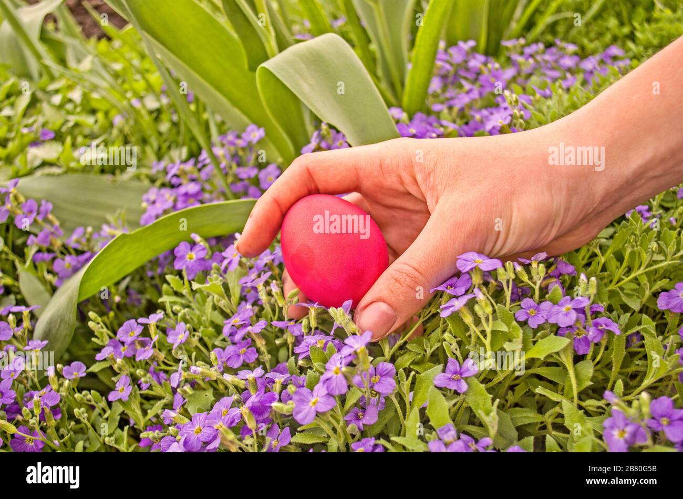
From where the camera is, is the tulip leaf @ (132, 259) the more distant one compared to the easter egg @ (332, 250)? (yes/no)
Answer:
yes
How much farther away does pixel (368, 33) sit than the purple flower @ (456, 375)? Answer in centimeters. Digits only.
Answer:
25.3
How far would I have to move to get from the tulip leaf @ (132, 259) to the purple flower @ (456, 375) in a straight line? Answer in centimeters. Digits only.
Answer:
20.1
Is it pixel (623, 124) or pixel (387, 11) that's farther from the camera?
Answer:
pixel (387, 11)
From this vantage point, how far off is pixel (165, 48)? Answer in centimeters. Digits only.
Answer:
49.1
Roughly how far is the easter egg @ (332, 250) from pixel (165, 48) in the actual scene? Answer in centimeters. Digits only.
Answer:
19.3
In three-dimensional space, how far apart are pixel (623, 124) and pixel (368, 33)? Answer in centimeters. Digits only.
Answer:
25.6
